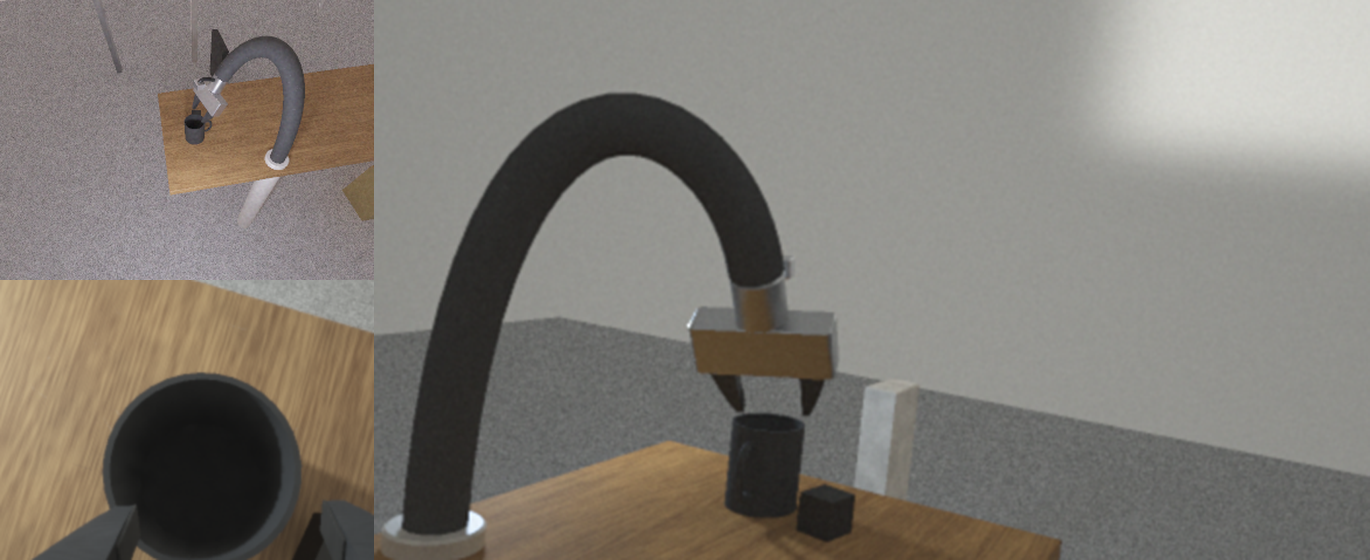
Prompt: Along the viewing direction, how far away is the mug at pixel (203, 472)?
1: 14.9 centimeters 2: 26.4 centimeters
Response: 2

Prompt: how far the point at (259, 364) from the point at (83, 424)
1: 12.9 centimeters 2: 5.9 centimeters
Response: 1

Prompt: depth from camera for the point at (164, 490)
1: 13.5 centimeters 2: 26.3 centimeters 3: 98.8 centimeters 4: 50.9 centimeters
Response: 2

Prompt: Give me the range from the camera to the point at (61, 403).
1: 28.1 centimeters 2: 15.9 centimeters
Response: 1

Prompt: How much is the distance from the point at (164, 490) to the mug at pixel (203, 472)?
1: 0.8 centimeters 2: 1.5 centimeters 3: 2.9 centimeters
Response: 3

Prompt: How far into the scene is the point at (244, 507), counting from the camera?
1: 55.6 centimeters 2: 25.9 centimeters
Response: 2

